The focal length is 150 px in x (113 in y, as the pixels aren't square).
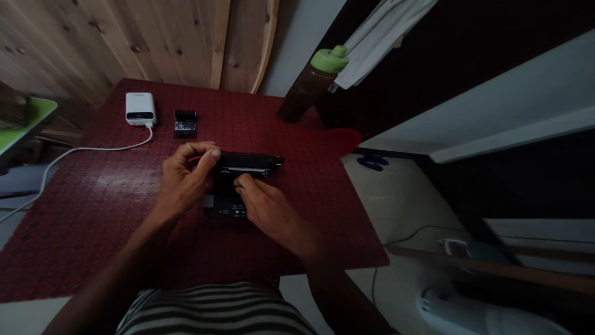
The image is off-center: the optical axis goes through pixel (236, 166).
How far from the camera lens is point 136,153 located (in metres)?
0.37

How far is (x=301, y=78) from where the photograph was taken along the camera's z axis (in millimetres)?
402

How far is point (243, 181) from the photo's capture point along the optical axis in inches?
8.44

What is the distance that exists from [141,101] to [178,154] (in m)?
0.35

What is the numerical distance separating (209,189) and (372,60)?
2.818ft

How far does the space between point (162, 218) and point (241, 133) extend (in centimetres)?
36.9

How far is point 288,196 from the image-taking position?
37.6cm

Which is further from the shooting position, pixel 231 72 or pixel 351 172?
pixel 351 172

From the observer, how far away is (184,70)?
23.22 inches

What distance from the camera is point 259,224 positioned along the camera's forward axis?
198mm

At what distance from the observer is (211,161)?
0.20 meters

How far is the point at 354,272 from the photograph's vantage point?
0.99 meters

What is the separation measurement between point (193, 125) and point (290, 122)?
1.089ft

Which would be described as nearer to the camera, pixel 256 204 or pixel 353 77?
pixel 256 204

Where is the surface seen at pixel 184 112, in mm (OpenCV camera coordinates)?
(-153, -210, 440)

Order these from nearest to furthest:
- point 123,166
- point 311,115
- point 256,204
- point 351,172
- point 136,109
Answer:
point 256,204 → point 123,166 → point 136,109 → point 311,115 → point 351,172

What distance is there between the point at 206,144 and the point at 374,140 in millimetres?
1726

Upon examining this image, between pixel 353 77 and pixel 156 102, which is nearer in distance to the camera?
pixel 156 102

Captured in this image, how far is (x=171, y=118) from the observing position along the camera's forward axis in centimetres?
44.7

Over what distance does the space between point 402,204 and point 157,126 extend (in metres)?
2.19

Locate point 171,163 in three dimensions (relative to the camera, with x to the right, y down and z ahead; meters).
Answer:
(-0.085, -0.004, 0.195)

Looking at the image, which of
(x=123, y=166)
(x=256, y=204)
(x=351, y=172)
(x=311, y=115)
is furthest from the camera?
(x=351, y=172)

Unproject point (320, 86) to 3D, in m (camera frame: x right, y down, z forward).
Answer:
(0.229, -0.287, 0.406)
